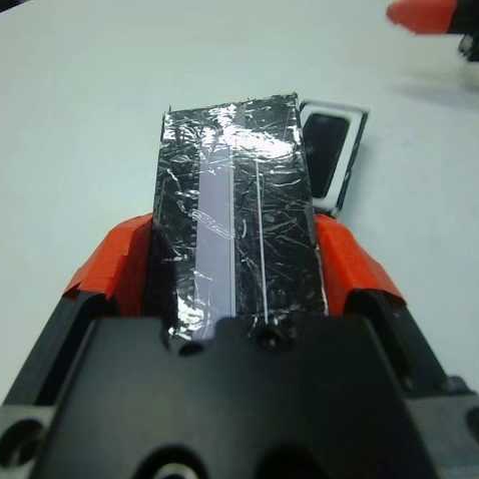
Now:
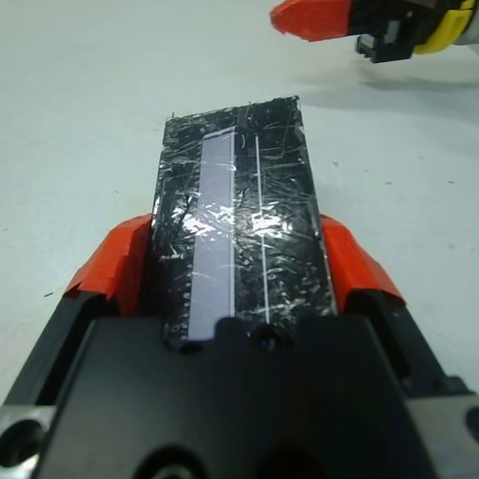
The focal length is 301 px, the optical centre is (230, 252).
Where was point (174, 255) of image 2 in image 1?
moved
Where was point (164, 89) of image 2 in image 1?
[290, 67]
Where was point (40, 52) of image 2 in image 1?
[207, 31]
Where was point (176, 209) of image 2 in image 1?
moved
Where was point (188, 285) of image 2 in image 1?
moved
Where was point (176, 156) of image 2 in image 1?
on the gripper
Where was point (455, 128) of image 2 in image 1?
out of view
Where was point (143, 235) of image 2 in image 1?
on the gripper
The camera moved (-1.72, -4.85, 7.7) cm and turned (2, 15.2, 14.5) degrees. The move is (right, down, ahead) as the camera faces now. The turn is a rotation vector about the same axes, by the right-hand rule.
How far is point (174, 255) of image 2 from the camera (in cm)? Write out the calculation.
Match in image 1: it moved, so can't triangulate
Estimated depth ~ 10.3 cm
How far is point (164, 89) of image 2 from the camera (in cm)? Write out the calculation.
Match in image 1: (290, 67)
Lens distortion: small
Without the rotation = (290, 67) rotated by (-2, -15.2, -14.5) degrees = (164, 82)
Disparity in y = 82 - 89 = -7 px, too small to triangulate
Estimated depth ~ 21.4 cm
